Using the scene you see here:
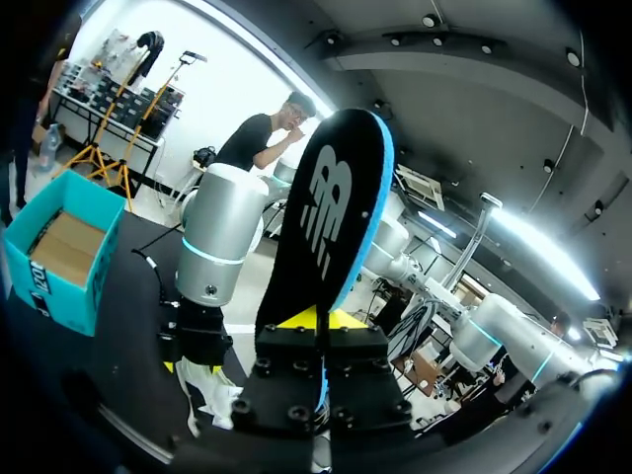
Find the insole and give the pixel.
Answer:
(332, 207)

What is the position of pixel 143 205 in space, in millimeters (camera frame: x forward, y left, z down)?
(1943, 2277, -341)

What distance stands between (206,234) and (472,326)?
547 millimetres

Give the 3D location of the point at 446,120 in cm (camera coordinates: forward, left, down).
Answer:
(263.9, -210.7, -186.0)

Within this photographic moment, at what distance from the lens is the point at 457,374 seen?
230.7 centimetres

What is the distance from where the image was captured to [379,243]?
54.2 cm

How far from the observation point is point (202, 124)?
2.41 metres

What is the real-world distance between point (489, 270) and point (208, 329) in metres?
6.81

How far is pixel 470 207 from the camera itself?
171.51 inches

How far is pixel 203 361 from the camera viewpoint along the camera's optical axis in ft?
0.90

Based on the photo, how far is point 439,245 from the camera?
5.45 metres

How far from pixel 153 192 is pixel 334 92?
3388mm

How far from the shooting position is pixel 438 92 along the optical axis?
86.10 inches

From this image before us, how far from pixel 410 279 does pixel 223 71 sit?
336.7cm

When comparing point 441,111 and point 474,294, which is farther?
point 474,294

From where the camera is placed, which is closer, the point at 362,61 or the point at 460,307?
the point at 460,307

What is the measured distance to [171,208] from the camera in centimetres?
241.7

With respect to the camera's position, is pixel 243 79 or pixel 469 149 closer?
pixel 243 79
